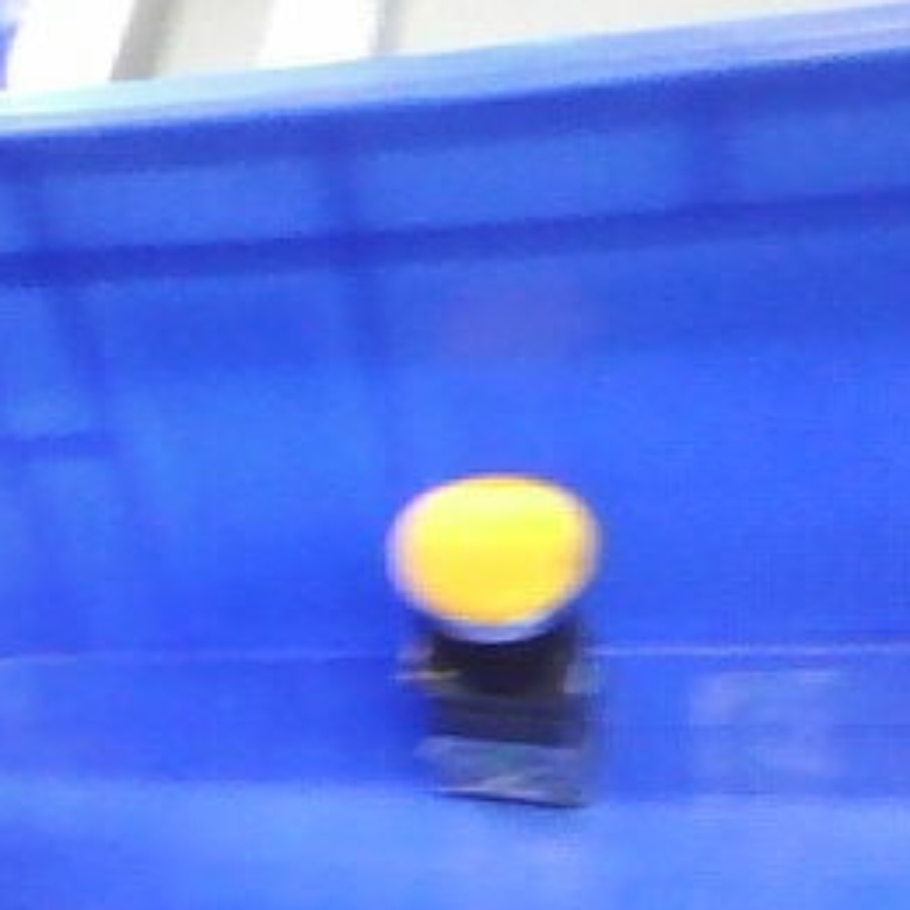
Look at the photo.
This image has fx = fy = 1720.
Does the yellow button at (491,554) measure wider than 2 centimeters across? yes
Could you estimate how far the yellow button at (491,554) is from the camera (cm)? 35
